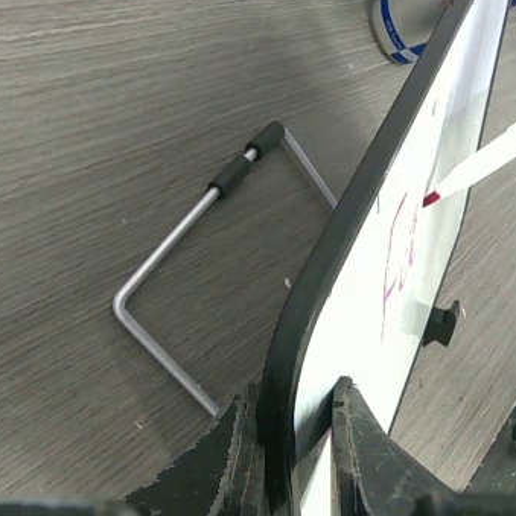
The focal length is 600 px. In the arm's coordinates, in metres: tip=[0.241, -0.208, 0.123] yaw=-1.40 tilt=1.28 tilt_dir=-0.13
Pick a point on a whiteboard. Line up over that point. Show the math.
Whiteboard: pixel (343, 276)
Spot straight below the gripper: (90, 431)
Error right in the picture ≈ -0.017 m (measured in the arm's xy plane; from this camera angle, the point appears right of the landing spot)
Error up in the picture ≈ 0.019 m
Picture right, in the arm's axes = (cos(yaw), sin(yaw)) = (cos(-1.40), sin(-1.40)) = (0.170, -0.985)
Picture up, in the arm's axes = (-sin(yaw), cos(yaw)) = (0.985, 0.170)
Move = error right * picture right + error up * picture up = -0.017 * (0.170, -0.985) + 0.019 * (0.985, 0.170) = (0.016, 0.020) m
New position = tip + move = (0.241, -0.208) + (0.016, 0.020) = (0.257, -0.188) m
Distance to move = sqrt(0.016^2 + 0.020^2) = 0.026 m
Lined up before the move (within 0.02 m)? 0.026 >= 0.02, so no
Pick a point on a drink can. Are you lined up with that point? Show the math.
Drink can: pixel (407, 12)
Spot straight below the gripper: (90, 431)
Error right in the picture ≈ 0.179 m
Error up in the picture ≈ 0.293 m
Picture right, in the arm's axes = (cos(yaw), sin(yaw)) = (cos(-1.40), sin(-1.40)) = (0.170, -0.985)
Picture up, in the arm's axes = (-sin(yaw), cos(yaw)) = (0.985, 0.170)
Move = error right * picture right + error up * picture up = 0.179 * (0.170, -0.985) + 0.293 * (0.985, 0.170) = (0.319, -0.127) m
New position = tip + move = (0.241, -0.208) + (0.319, -0.127) = (0.560, -0.335) m
Distance to move = sqrt(0.319^2 + (-0.127)^2) = 0.343 m
Lined up (within 0.02 m)? 0.343 >= 0.02, so no
